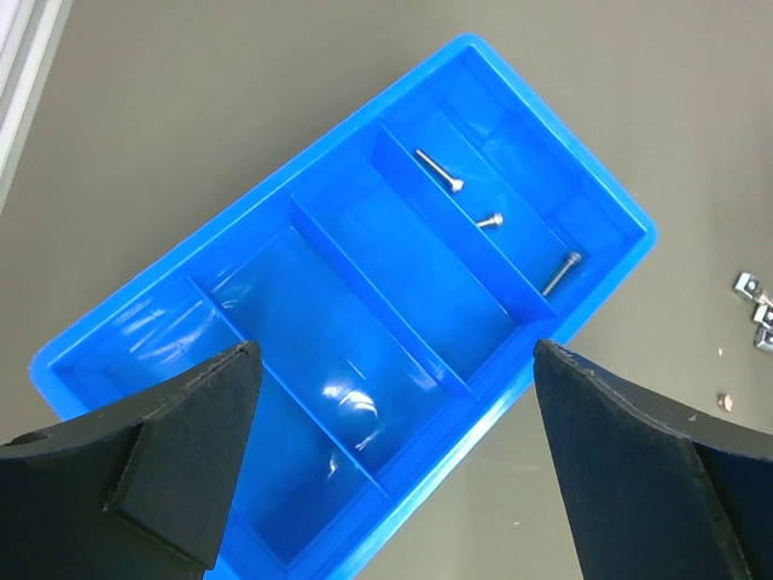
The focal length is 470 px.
what sideways move puts the gripper in line with the silver screw at <495, 220>? Use cm.
=> right: 8.3
How far should the hand move laterally to line up with the small square nut at <747, 289>? Use cm.
=> right: 32.3
How far ahead of your fingertips is the silver screw at <495, 220>, counting only the way the gripper faces? Use cm. Number only.
=> 21.7
Along the gripper's pointing direction, would the small square nut at <747, 289> lie beyond a 10 cm advance? Write 1 for yes and 0 for no.
=> 1
